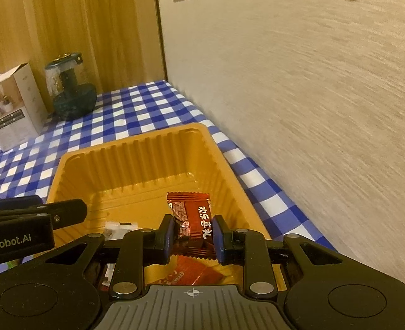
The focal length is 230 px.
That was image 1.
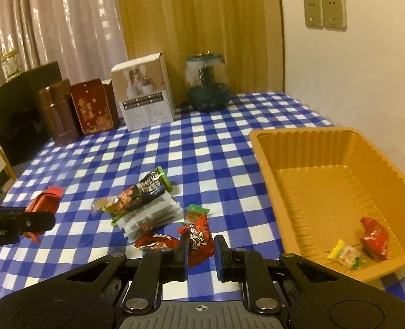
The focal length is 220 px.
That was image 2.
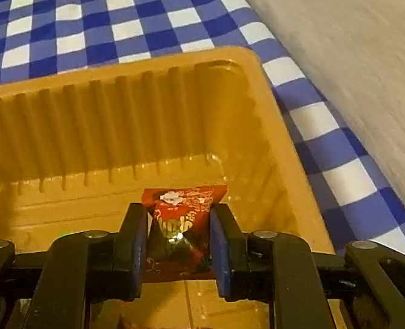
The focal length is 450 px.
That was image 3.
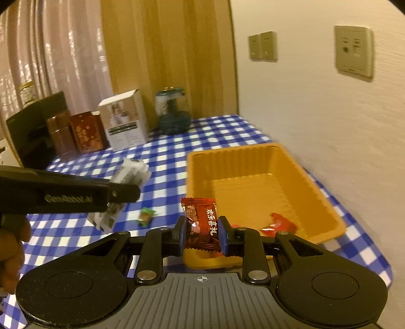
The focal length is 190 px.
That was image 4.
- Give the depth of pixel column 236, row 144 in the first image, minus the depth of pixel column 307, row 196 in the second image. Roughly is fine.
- 4 in
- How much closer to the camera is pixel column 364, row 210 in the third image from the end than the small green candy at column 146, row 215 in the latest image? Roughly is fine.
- 3 in
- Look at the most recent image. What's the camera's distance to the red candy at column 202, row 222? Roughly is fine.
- 6 in
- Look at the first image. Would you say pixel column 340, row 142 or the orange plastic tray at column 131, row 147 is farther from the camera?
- the orange plastic tray at column 131, row 147
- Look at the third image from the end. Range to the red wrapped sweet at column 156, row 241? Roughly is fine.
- 10 in
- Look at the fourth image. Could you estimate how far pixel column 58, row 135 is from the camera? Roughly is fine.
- 22 in
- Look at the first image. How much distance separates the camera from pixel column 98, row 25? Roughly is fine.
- 20 in
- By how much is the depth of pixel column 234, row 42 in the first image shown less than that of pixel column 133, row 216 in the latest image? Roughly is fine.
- 2 in
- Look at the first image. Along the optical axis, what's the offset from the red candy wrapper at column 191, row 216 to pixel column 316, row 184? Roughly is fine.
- 4 in
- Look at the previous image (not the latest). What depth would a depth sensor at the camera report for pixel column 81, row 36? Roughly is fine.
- 16 in
